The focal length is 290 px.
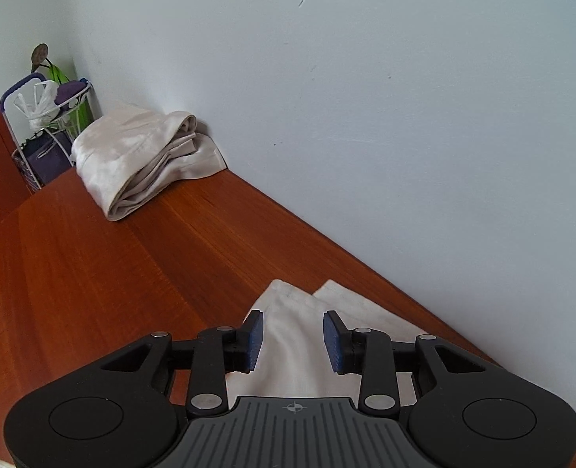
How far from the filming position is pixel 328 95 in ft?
0.86

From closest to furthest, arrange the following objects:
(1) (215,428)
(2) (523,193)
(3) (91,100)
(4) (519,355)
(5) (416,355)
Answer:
(1) (215,428) → (5) (416,355) → (2) (523,193) → (4) (519,355) → (3) (91,100)

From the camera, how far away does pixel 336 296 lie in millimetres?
272

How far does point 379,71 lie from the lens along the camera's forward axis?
0.21m

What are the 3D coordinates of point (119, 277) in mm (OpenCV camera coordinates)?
(-200, 49, 307)

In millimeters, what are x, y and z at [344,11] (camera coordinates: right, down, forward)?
(46, -187, 193)

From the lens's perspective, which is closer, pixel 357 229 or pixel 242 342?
pixel 242 342

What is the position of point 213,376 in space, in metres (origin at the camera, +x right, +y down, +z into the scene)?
(-0.019, 0.036, 0.067)

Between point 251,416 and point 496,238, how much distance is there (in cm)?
24.5

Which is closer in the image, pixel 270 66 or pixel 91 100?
pixel 270 66

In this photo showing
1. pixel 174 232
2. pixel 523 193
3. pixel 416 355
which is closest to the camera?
pixel 416 355

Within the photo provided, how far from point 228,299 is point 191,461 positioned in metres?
0.26

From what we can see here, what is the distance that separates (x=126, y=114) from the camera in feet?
1.52

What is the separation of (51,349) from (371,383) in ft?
1.16

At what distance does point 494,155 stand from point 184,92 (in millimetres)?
455

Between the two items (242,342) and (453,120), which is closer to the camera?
(242,342)

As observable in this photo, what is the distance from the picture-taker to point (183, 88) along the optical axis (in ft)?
1.43

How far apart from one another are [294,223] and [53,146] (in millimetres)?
1438

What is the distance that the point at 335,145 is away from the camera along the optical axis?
292 mm

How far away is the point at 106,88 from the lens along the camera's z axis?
764 millimetres

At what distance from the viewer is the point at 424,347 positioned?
0.263 feet

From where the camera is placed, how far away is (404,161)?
0.802 ft

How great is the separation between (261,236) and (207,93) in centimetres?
23.6
